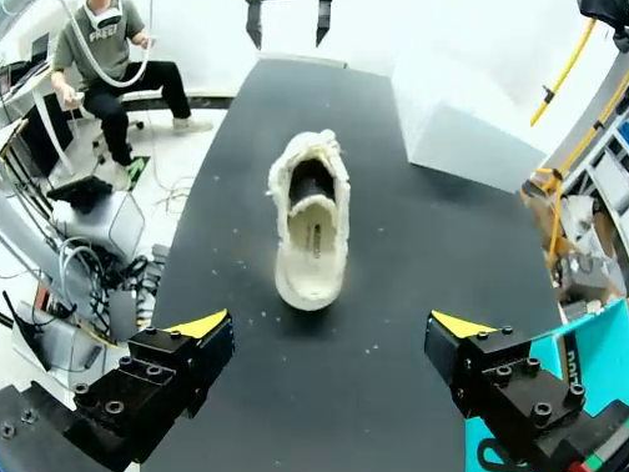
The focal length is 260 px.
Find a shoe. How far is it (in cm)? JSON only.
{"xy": [310, 184], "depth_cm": 31.6}
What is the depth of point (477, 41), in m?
1.147
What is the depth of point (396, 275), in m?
0.344
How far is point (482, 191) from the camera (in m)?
0.488
